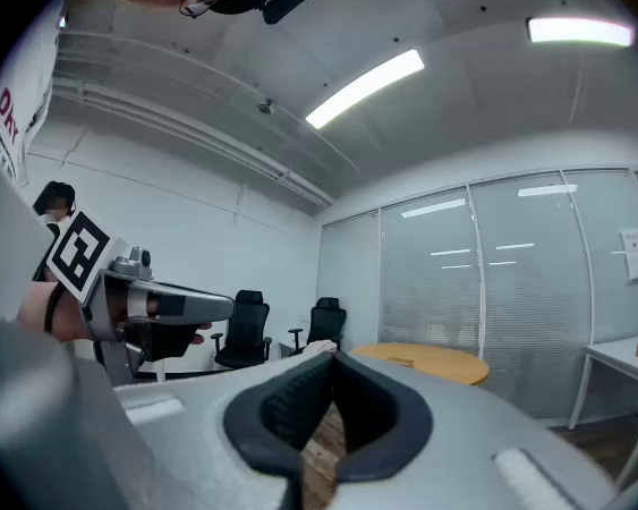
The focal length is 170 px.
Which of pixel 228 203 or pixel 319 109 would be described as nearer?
pixel 319 109

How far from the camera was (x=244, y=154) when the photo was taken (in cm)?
202.4

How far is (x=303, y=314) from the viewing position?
8.968 feet

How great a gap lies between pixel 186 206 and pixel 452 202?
3.170 m

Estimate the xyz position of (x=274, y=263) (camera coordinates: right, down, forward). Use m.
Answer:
(-0.678, 0.126, 2.600)

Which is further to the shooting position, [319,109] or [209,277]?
[209,277]

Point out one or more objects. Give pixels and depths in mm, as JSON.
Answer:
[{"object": "table", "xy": [424, 362], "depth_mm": 924}]

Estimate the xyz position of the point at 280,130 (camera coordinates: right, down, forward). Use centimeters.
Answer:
(-60.9, -188.2, 230.3)

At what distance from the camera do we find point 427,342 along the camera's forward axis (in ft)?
4.586

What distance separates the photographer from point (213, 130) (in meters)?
1.658

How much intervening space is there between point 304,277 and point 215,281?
137.4 centimetres

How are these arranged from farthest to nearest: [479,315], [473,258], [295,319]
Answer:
[295,319] > [473,258] > [479,315]

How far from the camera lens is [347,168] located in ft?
9.703

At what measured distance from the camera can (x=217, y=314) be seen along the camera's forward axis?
6.57 inches

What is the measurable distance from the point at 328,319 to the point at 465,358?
165.5 cm

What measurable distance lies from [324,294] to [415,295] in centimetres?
136.5

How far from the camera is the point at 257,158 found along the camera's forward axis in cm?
209.4

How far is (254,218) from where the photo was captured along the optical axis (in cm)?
251.0
